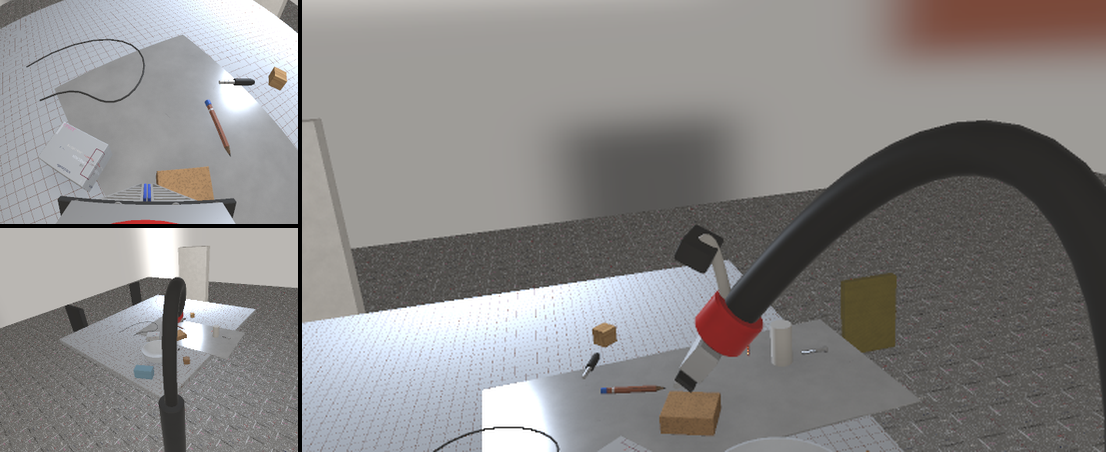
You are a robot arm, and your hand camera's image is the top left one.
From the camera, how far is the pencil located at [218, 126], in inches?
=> 10.6 inches
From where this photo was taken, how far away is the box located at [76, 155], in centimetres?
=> 21.5 centimetres
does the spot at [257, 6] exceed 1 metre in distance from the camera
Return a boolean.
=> False
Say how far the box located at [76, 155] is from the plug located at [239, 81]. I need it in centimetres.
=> 27.7 centimetres
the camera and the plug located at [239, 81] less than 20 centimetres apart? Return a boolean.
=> False
